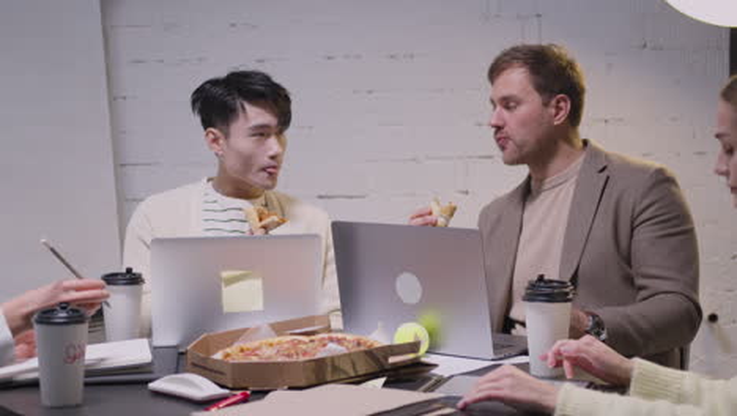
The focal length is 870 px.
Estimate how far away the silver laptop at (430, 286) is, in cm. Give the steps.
Opposite edges: (344, 328), (525, 339)
Actual span: about 36.5 cm
Span in pixels = sqrt((525 - 344)^2 + (339 - 328)^2) = 181 px
Distance from the camera = focal length * actual span / span in pixels = 870 * 36.5 / 181 = 175.4 cm
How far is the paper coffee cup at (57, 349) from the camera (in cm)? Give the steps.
Opposite edges: (61, 303), (61, 407)
Actual span: about 16.9 cm
Span in pixels = 407 - 303 = 104 px
Distance from the camera = focal length * actual span / span in pixels = 870 * 16.9 / 104 = 141.4 cm
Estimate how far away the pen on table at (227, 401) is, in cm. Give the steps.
Opposite edges: (206, 408), (250, 395)
Actual span: about 7.4 cm
Span in pixels = sqrt((250 - 206)^2 + (408 - 395)^2) = 46 px
Distance from the camera = focal length * actual span / span in pixels = 870 * 7.4 / 46 = 140.0 cm
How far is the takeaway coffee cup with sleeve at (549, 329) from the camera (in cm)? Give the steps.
Opposite edges: (550, 278), (539, 377)
Actual span: about 18.0 cm
Span in pixels = sqrt((550 - 539)^2 + (377 - 278)^2) = 100 px
Distance from the camera = focal length * actual span / span in pixels = 870 * 18.0 / 100 = 156.6 cm
